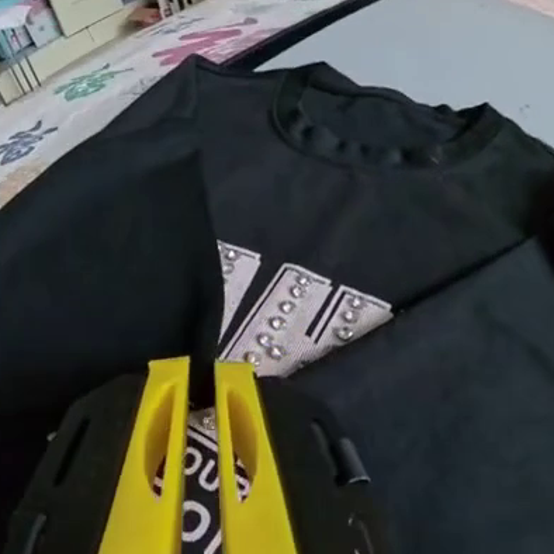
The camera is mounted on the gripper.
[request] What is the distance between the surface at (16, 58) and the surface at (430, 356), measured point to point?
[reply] roughly 349.6 centimeters
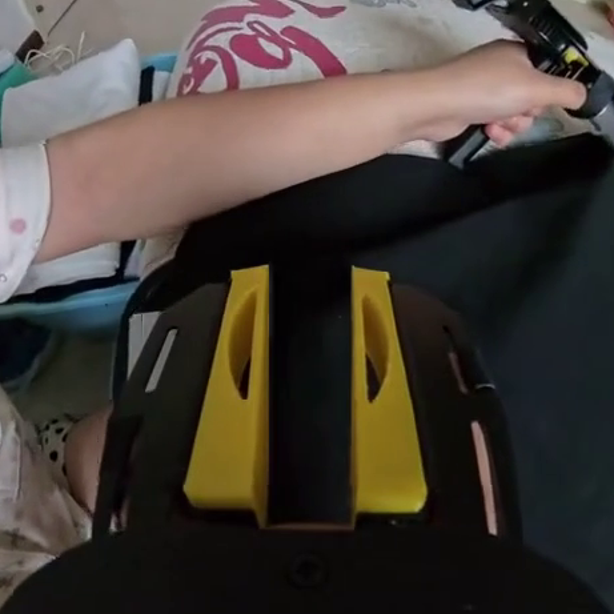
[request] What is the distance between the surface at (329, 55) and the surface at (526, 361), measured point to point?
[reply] roughly 40.3 centimeters
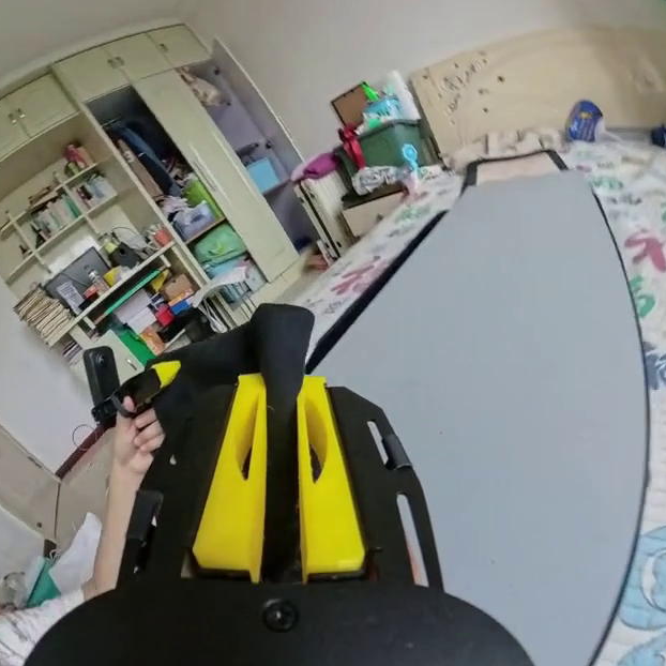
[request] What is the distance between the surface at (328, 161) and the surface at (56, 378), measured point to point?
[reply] roughly 402.8 centimeters
